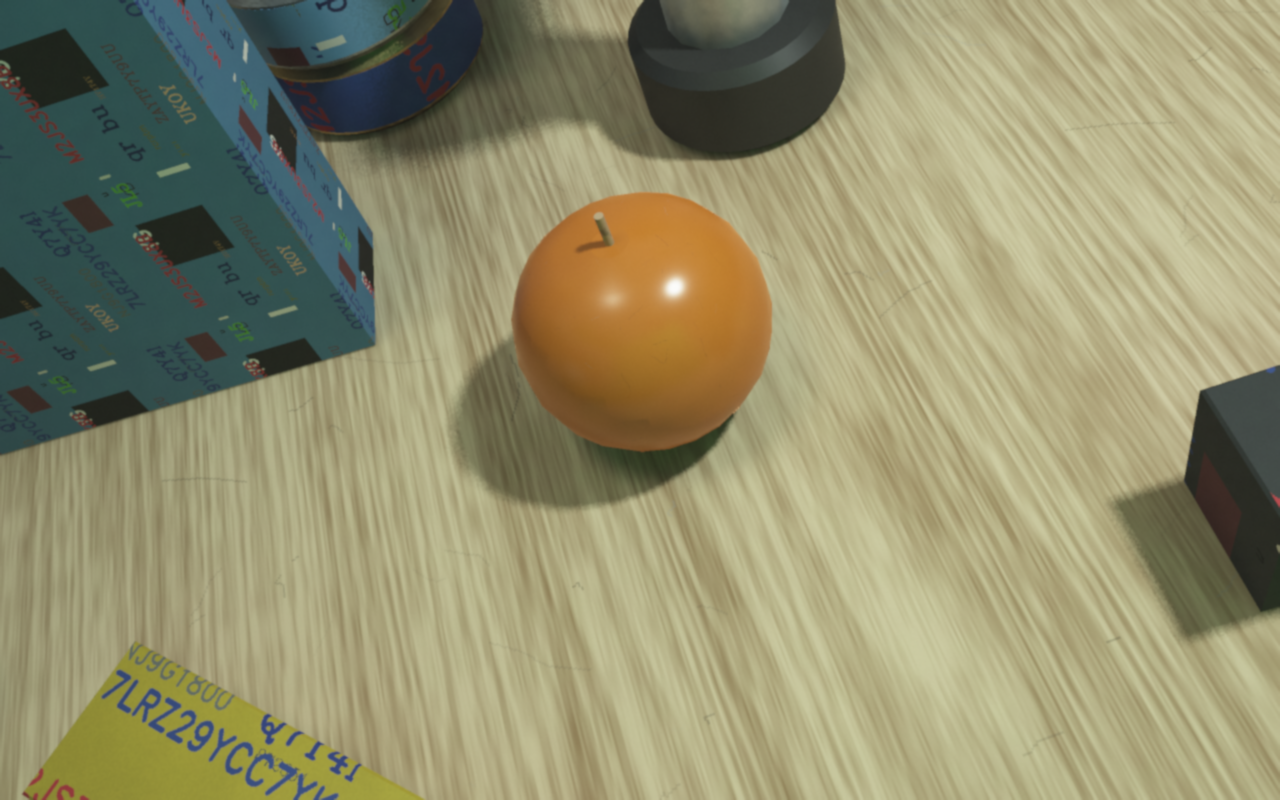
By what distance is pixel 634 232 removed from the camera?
0.319 m

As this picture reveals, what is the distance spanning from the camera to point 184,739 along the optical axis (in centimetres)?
29.9

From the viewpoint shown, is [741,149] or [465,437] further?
[741,149]

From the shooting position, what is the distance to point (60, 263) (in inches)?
14.32

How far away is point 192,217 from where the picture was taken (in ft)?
1.172

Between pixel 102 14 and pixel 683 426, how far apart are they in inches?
6.91

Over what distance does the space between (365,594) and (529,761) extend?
75mm

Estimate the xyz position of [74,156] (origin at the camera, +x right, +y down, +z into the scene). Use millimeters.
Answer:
(-152, -65, 335)

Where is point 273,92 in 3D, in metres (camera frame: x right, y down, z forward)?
(-0.112, -0.094, 0.381)

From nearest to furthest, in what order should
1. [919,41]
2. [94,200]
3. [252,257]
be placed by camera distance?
[94,200], [252,257], [919,41]

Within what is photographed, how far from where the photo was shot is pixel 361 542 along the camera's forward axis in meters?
0.368

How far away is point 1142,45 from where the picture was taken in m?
0.401

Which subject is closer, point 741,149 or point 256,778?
point 256,778

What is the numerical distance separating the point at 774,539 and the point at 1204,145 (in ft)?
0.584

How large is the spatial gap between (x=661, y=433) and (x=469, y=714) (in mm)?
89

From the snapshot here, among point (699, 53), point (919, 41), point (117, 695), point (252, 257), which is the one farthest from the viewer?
point (919, 41)

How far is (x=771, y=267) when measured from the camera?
388mm

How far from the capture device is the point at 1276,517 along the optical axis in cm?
26.2

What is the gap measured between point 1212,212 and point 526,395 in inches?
8.16

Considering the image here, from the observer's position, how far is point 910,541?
323 millimetres

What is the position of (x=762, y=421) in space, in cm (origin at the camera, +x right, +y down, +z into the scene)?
(3.5, 0.6, 35.6)

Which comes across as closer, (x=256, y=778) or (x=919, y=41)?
(x=256, y=778)
